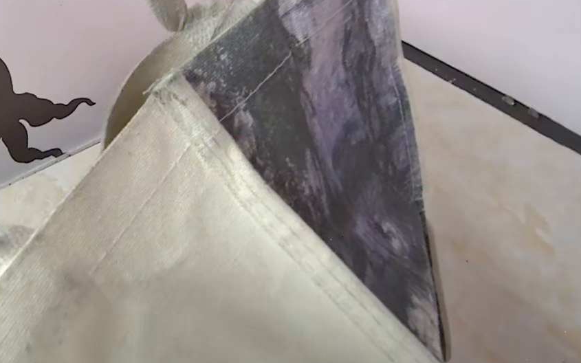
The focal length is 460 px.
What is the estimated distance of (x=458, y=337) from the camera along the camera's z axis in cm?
42.3

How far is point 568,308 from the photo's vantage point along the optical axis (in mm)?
446

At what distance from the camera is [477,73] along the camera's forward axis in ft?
2.122

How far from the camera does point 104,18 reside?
1.795 feet

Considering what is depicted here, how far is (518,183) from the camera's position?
52.6 centimetres

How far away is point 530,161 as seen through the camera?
1.787ft

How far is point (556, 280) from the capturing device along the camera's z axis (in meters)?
0.461

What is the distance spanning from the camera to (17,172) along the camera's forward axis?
59.1 cm

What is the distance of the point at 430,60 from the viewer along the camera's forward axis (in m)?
0.666
